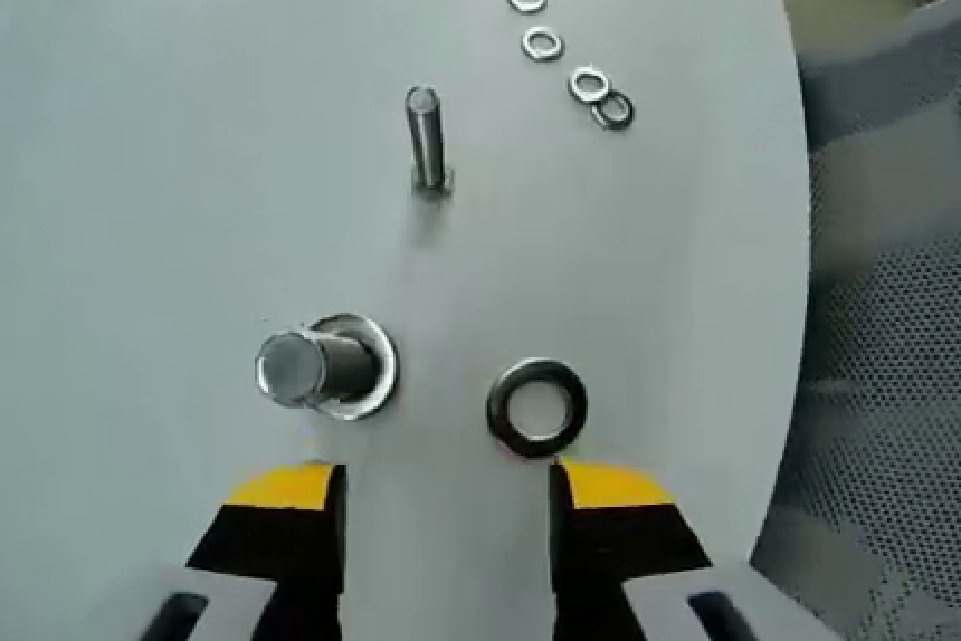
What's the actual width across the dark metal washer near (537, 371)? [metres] 0.035 m.
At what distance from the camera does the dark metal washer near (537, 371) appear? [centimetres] 16.5 cm.
